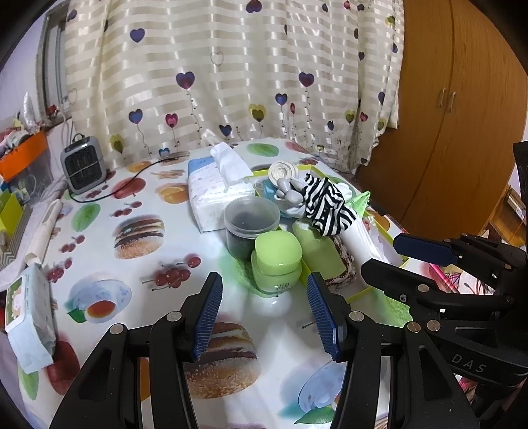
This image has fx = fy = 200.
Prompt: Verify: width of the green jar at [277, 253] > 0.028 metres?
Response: yes

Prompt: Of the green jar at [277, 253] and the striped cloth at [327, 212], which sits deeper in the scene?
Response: the striped cloth

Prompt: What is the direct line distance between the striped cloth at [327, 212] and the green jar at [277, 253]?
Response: around 0.092 metres

